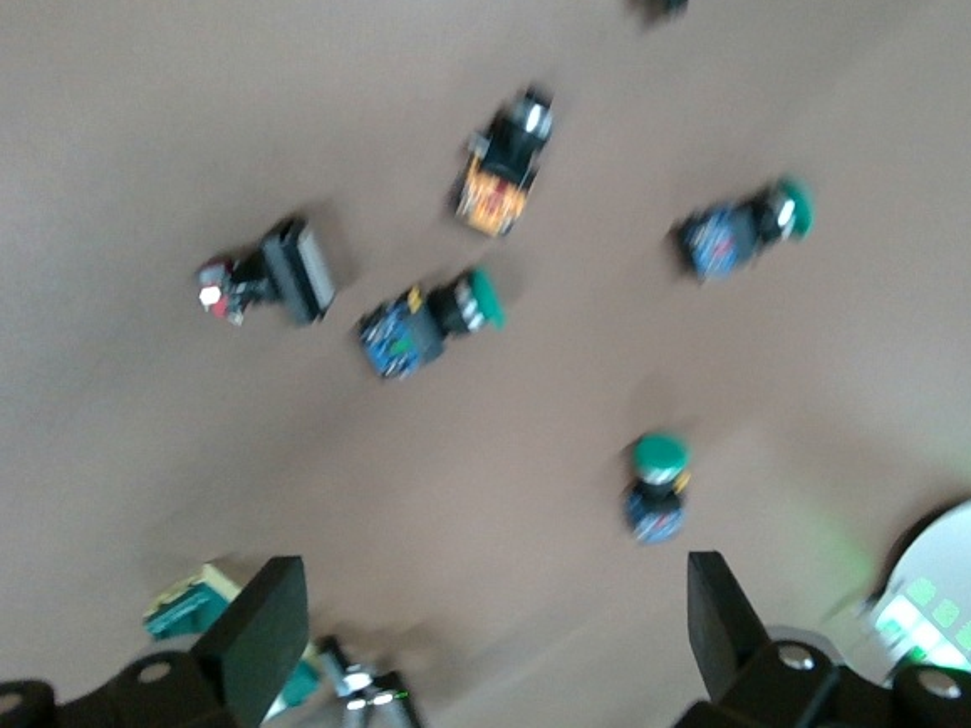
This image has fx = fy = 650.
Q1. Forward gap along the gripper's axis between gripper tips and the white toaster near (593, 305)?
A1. I don't see a white toaster.

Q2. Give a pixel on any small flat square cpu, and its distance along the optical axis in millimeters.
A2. No small flat square cpu in view, so I can't say.

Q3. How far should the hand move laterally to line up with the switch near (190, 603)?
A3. 204 mm left

